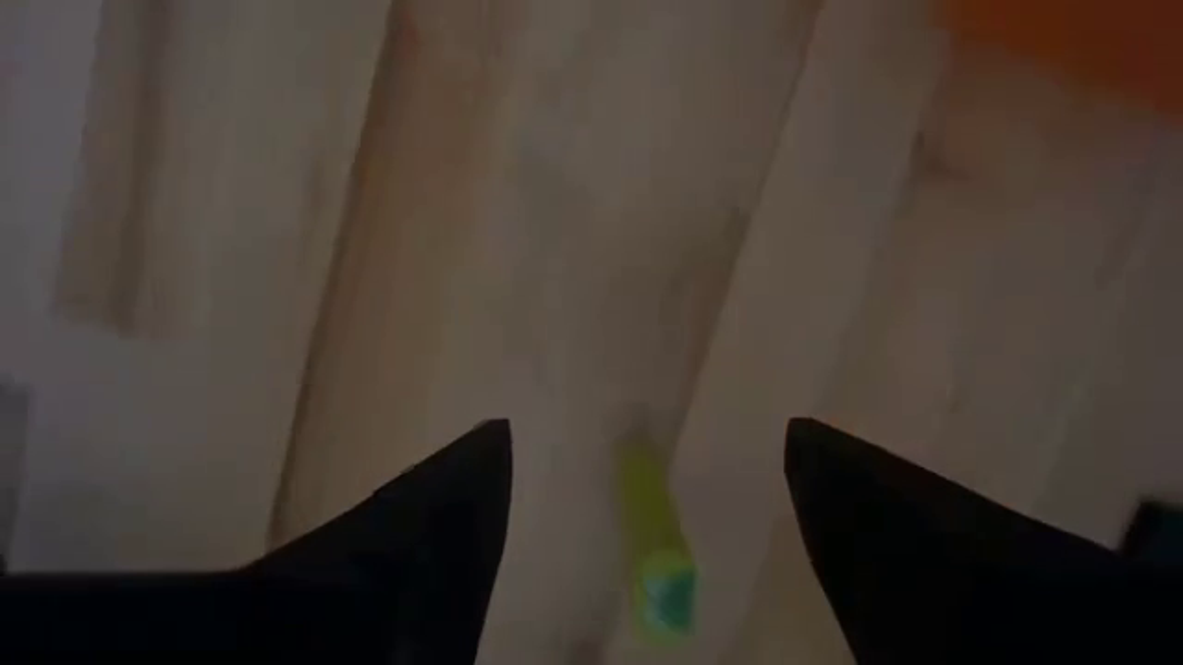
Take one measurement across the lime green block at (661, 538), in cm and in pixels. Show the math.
True size ≈ 1.6 cm
Endpoints: (624, 543), (683, 536)
Size in pixels = √((683 - 624)² + (543 - 536)²) = 59 px
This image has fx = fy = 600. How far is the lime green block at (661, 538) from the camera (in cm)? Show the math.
Distance = focal length · true size / size in pixels = 600 · 1.6 / 59 = 16.3 cm
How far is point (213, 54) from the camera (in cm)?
19.8
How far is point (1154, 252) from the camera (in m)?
0.214
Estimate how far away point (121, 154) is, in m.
0.202
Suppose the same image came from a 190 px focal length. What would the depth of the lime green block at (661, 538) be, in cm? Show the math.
Distance = focal length · true size / size in pixels = 190 · 1.6 / 59 = 5.2 cm
